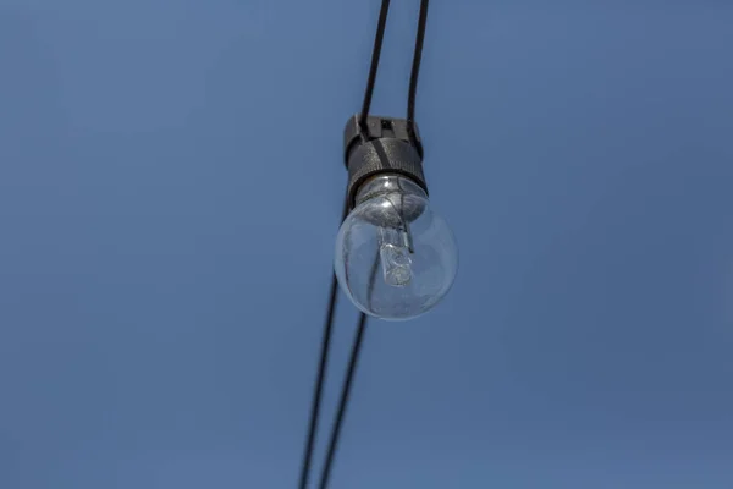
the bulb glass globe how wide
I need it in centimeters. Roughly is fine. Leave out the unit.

4

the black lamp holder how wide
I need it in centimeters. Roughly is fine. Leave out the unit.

3

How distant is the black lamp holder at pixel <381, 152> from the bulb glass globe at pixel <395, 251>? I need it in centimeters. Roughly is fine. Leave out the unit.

4

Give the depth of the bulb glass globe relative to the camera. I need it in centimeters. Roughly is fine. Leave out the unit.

38

